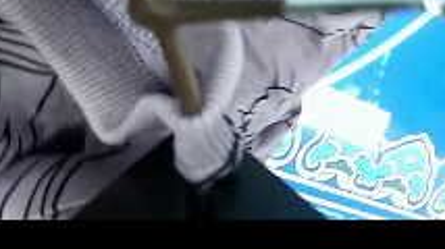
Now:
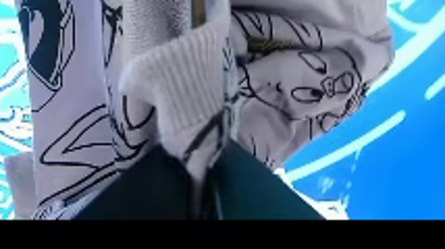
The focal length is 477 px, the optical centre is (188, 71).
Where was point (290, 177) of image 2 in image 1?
[312, 99]
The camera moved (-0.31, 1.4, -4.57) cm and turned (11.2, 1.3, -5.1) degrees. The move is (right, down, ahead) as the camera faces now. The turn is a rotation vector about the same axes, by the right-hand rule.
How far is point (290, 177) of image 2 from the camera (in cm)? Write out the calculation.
Same point in image 1: (312, 99)
Lens distortion: small
Without the rotation = (312, 99) rotated by (-11.2, -1.3, 5.1) degrees = (297, 205)
Shift in y = 205 − 177 = 28 px
Pixels from centre = 205 − 71 = 134 px
Depth = (focal length × move down − pixels from centre × move ahead) / shift = (477 × 1.4 − 134 × (-4.57)) / 28 = (667.8 − (-612.38)) / 28 = 1280.18 / 28 = 45.7 cm
